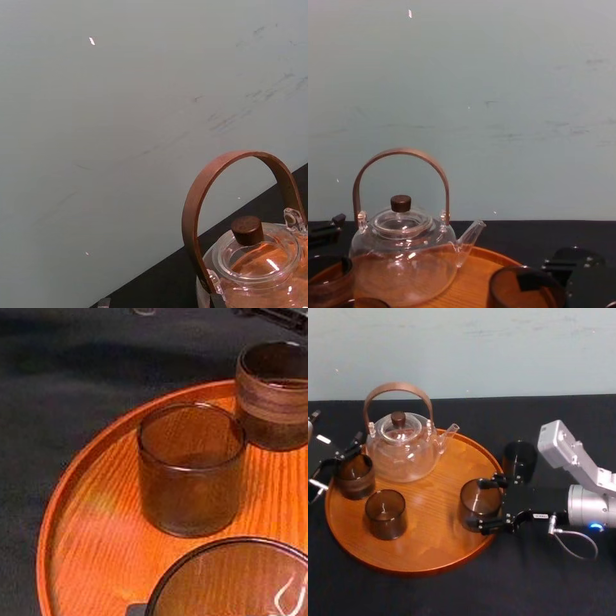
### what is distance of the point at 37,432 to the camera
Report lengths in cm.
40.9 centimetres

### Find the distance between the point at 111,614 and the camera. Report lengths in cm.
28.0 centimetres

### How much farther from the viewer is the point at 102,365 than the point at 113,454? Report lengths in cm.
10.3 centimetres

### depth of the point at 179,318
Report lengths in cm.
55.6 centimetres

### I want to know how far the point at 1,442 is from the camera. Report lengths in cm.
40.1 centimetres

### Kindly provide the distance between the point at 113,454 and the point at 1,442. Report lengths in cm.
8.7 centimetres

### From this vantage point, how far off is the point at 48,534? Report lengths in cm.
31.3 centimetres

